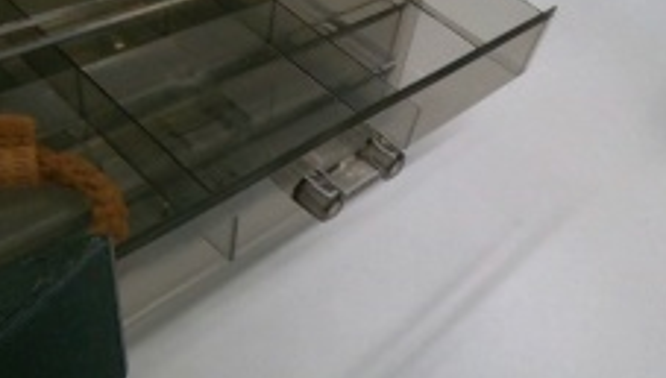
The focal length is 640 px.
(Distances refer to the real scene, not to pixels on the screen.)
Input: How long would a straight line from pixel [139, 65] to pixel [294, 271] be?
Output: ~4.0 in
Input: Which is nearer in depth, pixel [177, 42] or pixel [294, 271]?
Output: pixel [177, 42]
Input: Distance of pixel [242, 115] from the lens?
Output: ~9.1 in
